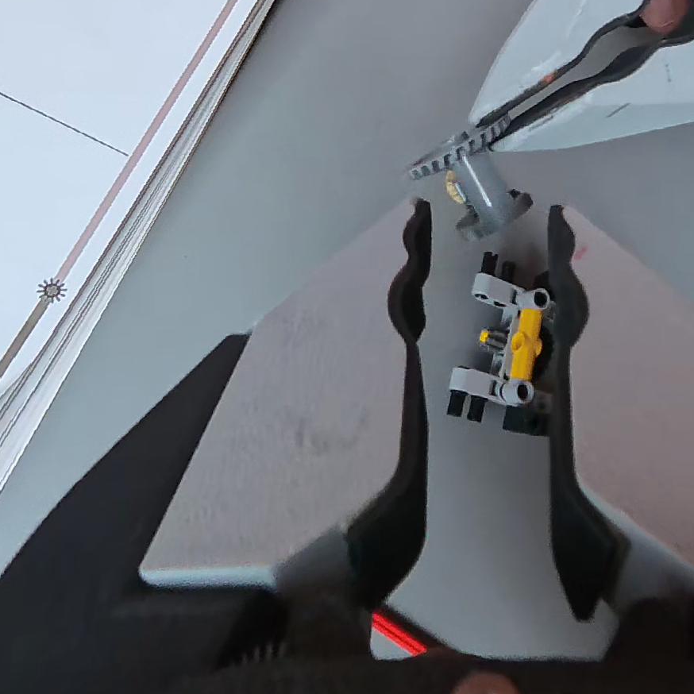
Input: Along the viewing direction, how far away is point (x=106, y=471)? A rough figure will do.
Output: around 8 cm
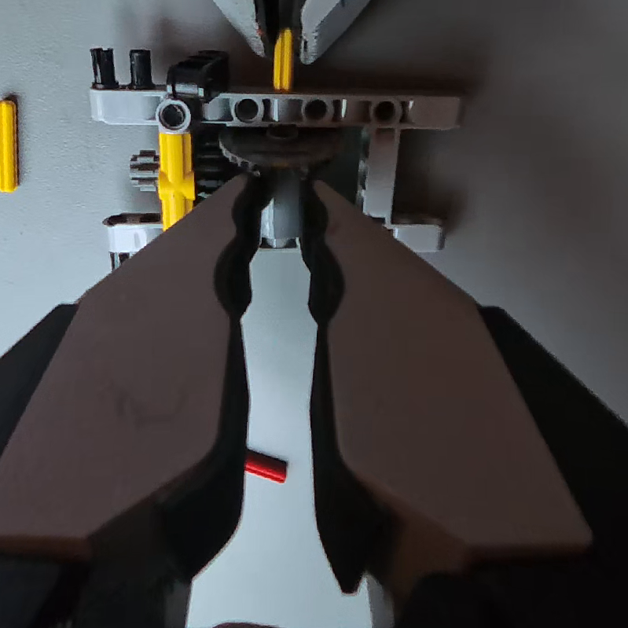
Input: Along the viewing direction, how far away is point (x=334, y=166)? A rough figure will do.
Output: around 16 cm
